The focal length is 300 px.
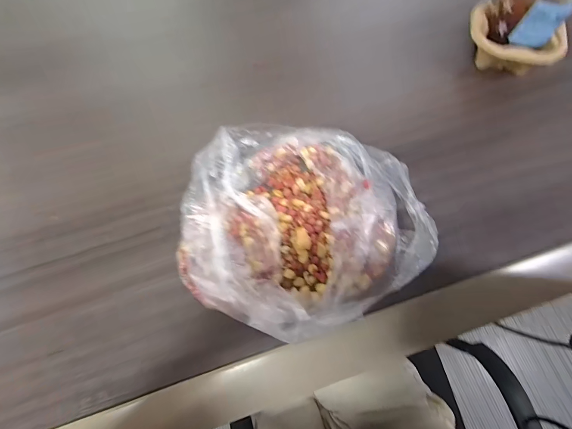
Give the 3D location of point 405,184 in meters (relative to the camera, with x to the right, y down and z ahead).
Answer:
(0.132, -0.034, 0.326)

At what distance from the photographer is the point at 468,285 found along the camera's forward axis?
344mm

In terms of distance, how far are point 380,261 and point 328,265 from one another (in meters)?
0.052

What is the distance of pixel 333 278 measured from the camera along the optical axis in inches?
11.57

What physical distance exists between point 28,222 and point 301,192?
12.75 inches

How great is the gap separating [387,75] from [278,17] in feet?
1.201

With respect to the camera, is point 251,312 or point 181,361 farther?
point 181,361

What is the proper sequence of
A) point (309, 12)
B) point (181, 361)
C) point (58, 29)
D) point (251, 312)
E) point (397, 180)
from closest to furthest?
point (251, 312), point (181, 361), point (397, 180), point (58, 29), point (309, 12)

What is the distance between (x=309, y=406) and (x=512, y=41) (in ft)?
1.811

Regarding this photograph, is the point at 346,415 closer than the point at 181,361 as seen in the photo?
No

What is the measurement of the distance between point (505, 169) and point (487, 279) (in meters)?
0.125

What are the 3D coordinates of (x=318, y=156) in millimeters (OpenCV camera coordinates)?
(39, -69, 355)

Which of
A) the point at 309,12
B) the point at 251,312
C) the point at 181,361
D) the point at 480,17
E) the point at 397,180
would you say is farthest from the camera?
the point at 309,12

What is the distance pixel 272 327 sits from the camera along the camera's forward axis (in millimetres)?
238

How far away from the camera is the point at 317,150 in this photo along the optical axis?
0.355 metres

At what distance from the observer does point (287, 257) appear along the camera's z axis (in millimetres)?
302

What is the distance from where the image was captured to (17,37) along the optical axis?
50.5 cm

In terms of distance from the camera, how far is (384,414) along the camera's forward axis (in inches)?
15.43

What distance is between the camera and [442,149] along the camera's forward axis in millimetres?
378

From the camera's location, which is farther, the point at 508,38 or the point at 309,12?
the point at 309,12

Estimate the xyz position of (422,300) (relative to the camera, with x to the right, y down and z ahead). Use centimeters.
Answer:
(17.6, 11.1, 38.0)

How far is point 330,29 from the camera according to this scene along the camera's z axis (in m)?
0.873

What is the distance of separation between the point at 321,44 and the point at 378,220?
0.789 meters
